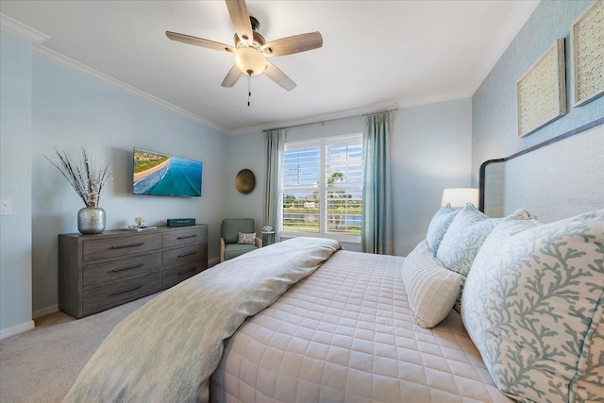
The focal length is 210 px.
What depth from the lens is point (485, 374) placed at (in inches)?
24.6

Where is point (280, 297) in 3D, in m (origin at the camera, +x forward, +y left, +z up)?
(1.11, 0.11, -0.52)

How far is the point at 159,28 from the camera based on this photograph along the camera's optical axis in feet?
5.86

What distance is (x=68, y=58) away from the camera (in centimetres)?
217

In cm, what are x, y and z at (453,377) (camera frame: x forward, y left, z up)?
(61, -45, -52)

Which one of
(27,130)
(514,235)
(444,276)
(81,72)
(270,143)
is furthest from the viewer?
(270,143)

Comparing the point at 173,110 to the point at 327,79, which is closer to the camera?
the point at 327,79

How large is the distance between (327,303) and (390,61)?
2.41 m

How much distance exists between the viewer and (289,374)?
69 cm

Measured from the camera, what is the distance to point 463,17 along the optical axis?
165cm

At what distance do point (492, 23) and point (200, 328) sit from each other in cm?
291

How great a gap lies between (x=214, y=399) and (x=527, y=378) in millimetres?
1003

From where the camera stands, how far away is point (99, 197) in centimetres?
243

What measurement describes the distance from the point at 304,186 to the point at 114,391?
3.23 metres

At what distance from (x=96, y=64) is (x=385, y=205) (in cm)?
391

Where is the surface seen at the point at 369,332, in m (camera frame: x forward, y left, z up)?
(0.80, -0.26, -0.51)

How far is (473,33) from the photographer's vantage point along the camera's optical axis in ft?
5.92

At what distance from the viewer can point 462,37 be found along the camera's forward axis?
6.07 feet

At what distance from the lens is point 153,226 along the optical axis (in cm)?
283

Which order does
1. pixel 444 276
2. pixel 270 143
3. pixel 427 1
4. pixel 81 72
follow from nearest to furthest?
pixel 444 276 → pixel 427 1 → pixel 81 72 → pixel 270 143

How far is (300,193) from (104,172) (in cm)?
272

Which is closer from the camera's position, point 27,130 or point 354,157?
point 27,130
